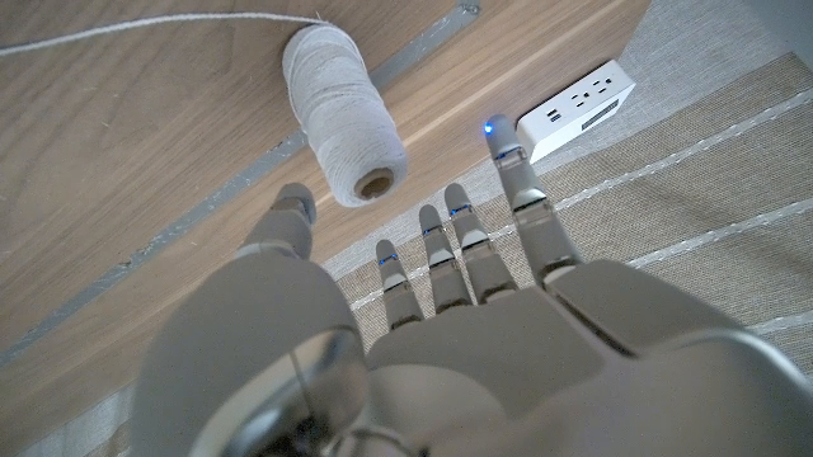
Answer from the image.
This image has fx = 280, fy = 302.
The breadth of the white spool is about 46 mm.
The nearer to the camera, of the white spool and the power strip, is the white spool.
